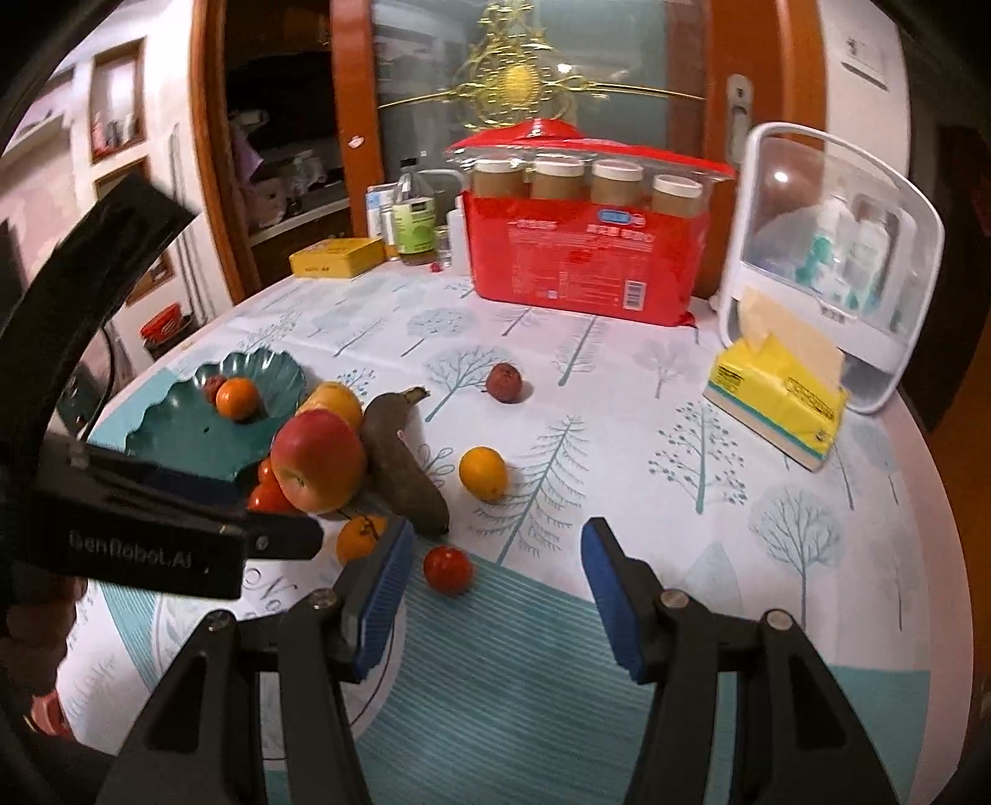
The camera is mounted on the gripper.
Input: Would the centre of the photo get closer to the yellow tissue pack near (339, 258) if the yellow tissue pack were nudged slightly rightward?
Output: yes
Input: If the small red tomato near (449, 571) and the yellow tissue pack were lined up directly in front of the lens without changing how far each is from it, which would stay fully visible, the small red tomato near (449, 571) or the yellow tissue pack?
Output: the small red tomato
